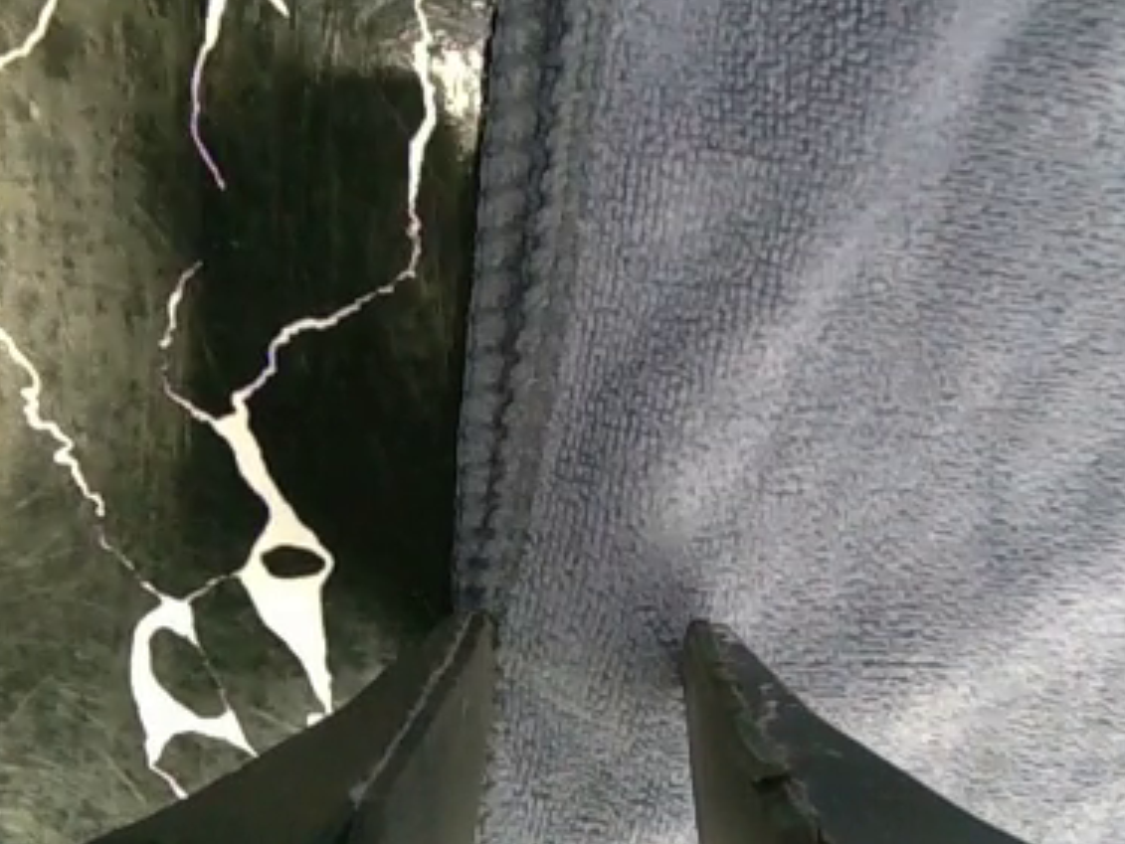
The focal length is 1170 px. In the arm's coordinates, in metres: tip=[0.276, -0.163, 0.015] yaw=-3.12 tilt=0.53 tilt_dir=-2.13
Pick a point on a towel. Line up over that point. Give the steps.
Towel: pixel (1010, 272)
Going straight down, the gripper lands at: (565, 636)
Offset right in the image ≈ 0.059 m
Offset up in the image ≈ 0.046 m
Image right, in the arm's axes = (cos(yaw), sin(yaw)) = (cos(-3.12), sin(-3.12)) = (-1.000, -0.022)
Image up, in the arm's axes = (-sin(yaw), cos(yaw)) = (0.022, -1.000)
Move = offset right × image right + offset up × image up = 0.059 × (-1.000, -0.022) + 0.046 × (0.022, -1.000) = (-0.058, -0.047) m
Goal = tip + move = (0.276, -0.163) + (-0.058, -0.047) = (0.218, -0.210) m
Distance to move = √((-0.058)² + (-0.047)²) = 0.075 m
Already lined up (within 0.02 m)? 0.075 ≥ 0.02, so no
